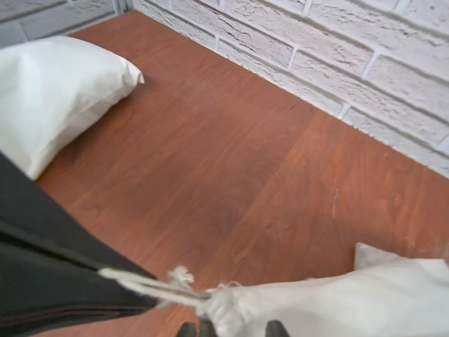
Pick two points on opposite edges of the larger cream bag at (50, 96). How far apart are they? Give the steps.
Real size ≈ 15.3 cm
Opposite edges: (6, 47), (82, 132)
Size in pixels = √((82 - 6)² + (132 - 47)²) = 114 px
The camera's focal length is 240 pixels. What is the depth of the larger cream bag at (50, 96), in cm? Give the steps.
Depth = focal length · real size / size in pixels = 240 · 15.3 / 114 = 32.2 cm
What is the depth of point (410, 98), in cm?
40.8
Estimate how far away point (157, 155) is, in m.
0.37
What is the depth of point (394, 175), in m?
0.41
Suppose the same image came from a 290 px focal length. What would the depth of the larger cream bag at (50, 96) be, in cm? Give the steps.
Depth = focal length · real size / size in pixels = 290 · 15.3 / 114 = 38.9 cm
